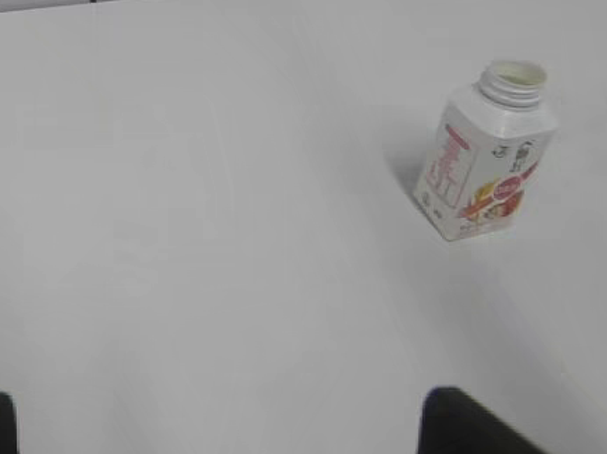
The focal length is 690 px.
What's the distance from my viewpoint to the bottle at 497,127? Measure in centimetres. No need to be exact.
Estimated at 40cm.

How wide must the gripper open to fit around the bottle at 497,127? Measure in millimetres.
It measures about 61mm.

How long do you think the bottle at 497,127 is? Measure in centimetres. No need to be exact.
It measures roughly 12cm.

